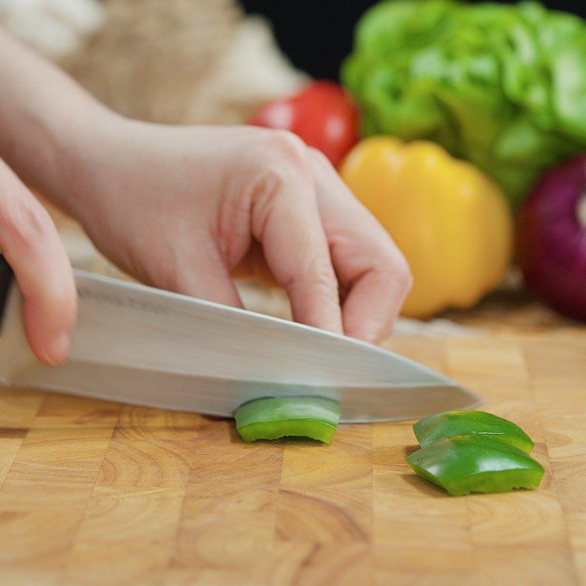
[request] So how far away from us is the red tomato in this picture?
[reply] Around 0.719 m.
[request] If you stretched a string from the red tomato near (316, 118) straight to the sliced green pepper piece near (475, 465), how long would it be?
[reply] Around 0.328 m.
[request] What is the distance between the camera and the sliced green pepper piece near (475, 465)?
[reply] Around 0.429 m.
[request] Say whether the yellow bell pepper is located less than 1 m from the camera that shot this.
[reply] Yes.
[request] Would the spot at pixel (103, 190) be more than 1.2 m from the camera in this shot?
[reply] No.
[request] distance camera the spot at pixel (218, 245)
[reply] Around 0.504 m.
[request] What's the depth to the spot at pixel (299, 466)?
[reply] Around 0.451 m.
